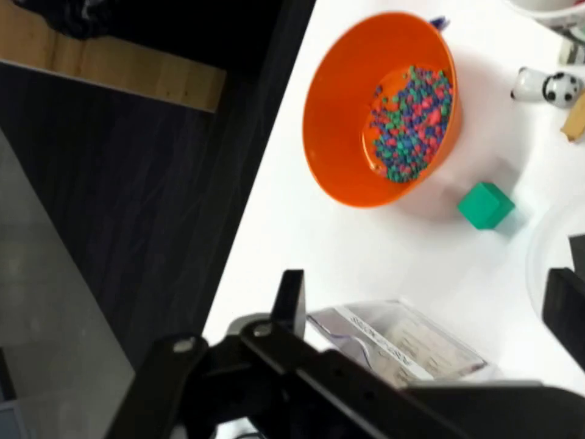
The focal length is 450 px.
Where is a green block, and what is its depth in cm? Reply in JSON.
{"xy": [487, 205], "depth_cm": 36.2}
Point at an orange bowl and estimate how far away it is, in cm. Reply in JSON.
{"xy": [392, 41], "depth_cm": 41.7}
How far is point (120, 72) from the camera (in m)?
1.745
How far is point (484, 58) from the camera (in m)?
0.404
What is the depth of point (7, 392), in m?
3.610
